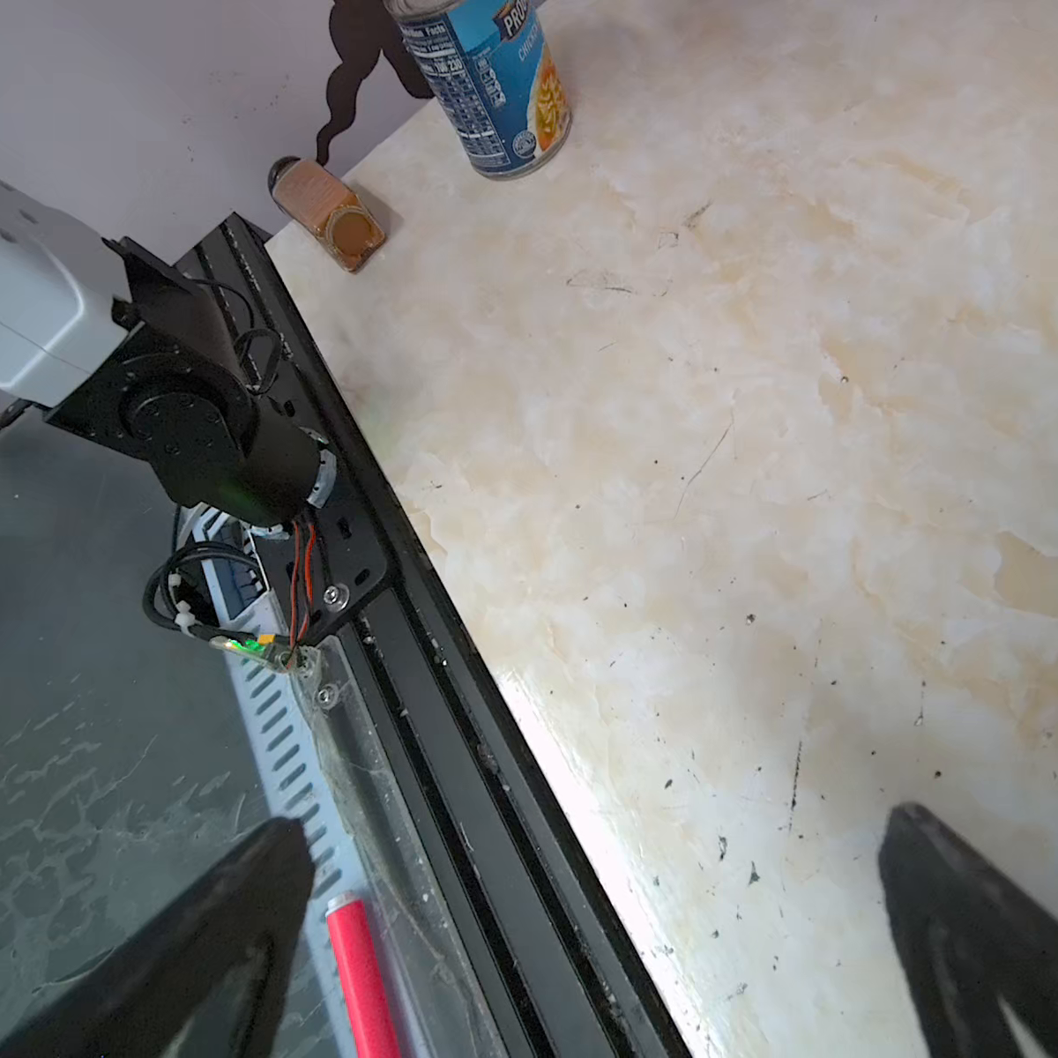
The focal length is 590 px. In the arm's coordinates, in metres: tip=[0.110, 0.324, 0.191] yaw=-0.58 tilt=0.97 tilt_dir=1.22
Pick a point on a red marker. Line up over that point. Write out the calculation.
Red marker: pixel (361, 972)
Going straight down, the gripper lands at: (725, 824)
Gap right in the image ≈ -0.158 m
Gap up in the image ≈ -0.051 m
Image right, in the arm's axes = (cos(yaw), sin(yaw)) = (cos(-0.58), sin(-0.58)) = (0.836, -0.548)
Image up, in the arm's axes = (-sin(yaw), cos(yaw)) = (0.548, 0.836)
Move = gap right · image right + gap up · image up = -0.158 · (0.836, -0.548) + (-0.051) · (0.548, 0.836) = (-0.160, 0.044) m
New position = tip + move = (0.110, 0.324) + (-0.160, 0.044) = (-0.050, 0.368) m
Distance to move = √((-0.160)² + 0.044²) = 0.166 m
Lined up before moving (within 0.02 m)? 0.166 ≥ 0.02, so no
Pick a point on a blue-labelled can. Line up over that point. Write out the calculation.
Blue-labelled can: pixel (508, 83)
Going straight down, the gripper lands at: (725, 824)
Gap right in the image ≈ -0.085 m
Gap up in the image ≈ 0.403 m
Image right, in the arm's axes = (cos(yaw), sin(yaw)) = (cos(-0.58), sin(-0.58)) = (0.836, -0.548)
Image up, in the arm's axes = (-sin(yaw), cos(yaw)) = (0.548, 0.836)
Move = gap right · image right + gap up · image up = -0.085 · (0.836, -0.548) + 0.403 · (0.548, 0.836) = (0.150, 0.383) m
New position = tip + move = (0.110, 0.324) + (0.150, 0.383) = (0.260, 0.707) m
Distance to move = √(0.150² + 0.383²) = 0.411 m
Lined up before moving (within 0.02 m)? 0.411 ≥ 0.02, so no
